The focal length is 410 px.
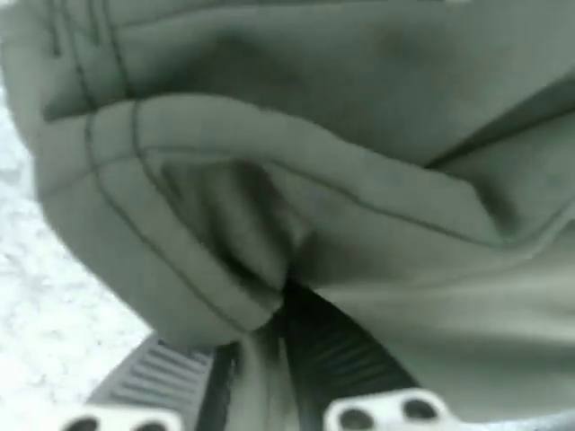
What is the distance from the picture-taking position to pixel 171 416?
0.075 meters

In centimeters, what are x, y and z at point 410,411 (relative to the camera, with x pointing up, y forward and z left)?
(-3.7, 7.6, -2.4)

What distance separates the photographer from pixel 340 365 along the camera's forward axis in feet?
0.291

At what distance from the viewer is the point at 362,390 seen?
8.2cm

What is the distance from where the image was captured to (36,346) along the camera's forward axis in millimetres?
140

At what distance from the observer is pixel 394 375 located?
0.085 meters

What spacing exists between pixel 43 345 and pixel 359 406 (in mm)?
115

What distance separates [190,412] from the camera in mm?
78

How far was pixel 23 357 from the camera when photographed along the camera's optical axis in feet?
0.473

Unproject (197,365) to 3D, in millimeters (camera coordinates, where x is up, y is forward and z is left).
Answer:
(-33, 90, 18)

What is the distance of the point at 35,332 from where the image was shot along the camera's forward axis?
0.134 metres

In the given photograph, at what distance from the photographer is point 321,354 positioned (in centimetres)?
9.3

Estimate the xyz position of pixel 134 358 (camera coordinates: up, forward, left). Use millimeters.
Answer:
(-32, 89, 31)
